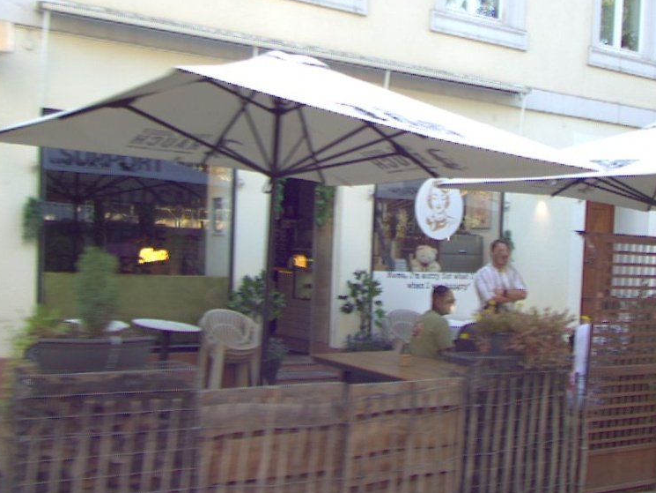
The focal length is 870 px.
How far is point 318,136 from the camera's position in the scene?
7.86 meters

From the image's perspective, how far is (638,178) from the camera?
1060cm

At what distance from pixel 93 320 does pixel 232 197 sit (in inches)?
203

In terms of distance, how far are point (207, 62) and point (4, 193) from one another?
4095mm

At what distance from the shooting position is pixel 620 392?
20.9ft

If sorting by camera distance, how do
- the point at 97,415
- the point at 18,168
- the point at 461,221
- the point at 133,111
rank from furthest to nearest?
1. the point at 461,221
2. the point at 18,168
3. the point at 133,111
4. the point at 97,415

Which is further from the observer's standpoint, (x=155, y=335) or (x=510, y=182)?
(x=510, y=182)

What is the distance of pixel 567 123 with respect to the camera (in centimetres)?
1212

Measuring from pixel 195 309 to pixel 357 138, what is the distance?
3486 millimetres

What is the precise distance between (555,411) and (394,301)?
177 inches

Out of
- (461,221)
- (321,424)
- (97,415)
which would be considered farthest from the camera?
(461,221)

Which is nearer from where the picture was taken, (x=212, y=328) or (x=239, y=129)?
(x=239, y=129)

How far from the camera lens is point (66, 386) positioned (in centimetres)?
416

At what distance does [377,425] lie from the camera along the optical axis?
5.05 metres

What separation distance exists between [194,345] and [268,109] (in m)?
3.32

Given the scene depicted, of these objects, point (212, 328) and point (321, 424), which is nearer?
point (321, 424)

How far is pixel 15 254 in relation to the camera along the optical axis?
820cm

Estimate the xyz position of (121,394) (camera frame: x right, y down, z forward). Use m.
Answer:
(-1.04, 0.72, 4.34)

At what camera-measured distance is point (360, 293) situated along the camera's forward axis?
10.0 metres

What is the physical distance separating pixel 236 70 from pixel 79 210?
365 inches

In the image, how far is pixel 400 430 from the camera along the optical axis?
514cm

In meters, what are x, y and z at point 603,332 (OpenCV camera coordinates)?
(2.03, 0.61, 6.41)

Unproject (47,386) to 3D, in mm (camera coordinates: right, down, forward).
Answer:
(-1353, 652, 4145)
